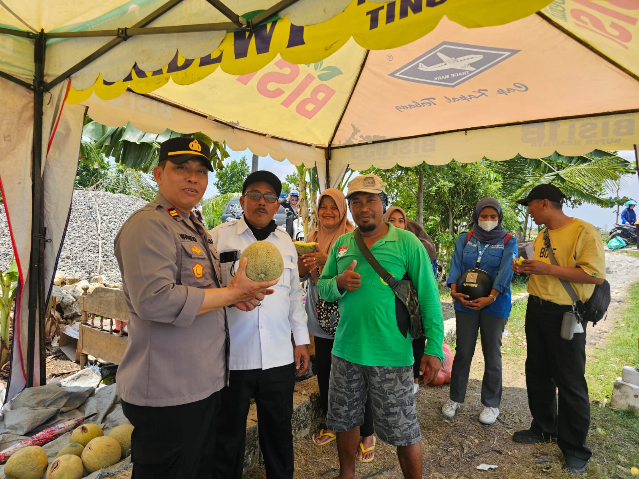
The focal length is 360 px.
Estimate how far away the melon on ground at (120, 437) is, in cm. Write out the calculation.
Edges: (123, 424), (123, 458)
Real size ≈ 23.7 cm
Size in the image = 458 - 424 = 34 px
Distance = focal length · real size / size in the image = 360 · 23.7 / 34 = 250.9 cm
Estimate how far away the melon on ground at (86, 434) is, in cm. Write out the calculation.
Edges: (69, 442), (99, 425)
Real size ≈ 24.1 cm
Size in the image = √((99 - 69)² + (442 - 425)²) = 34 px
Distance = focal length · real size / size in the image = 360 · 24.1 / 34 = 255.2 cm
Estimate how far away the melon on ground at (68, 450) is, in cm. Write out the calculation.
Edges: (56, 457), (83, 447)
Real size ≈ 19.2 cm
Size in the image = √((83 - 56)² + (457 - 447)²) = 29 px
Distance = focal length · real size / size in the image = 360 · 19.2 / 29 = 238.3 cm
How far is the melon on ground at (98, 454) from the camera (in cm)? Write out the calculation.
Edges: (81, 459), (120, 445)
Real size ≈ 26.3 cm
Size in the image = √((120 - 81)² + (459 - 445)²) = 41 px
Distance = focal length · real size / size in the image = 360 · 26.3 / 41 = 230.9 cm
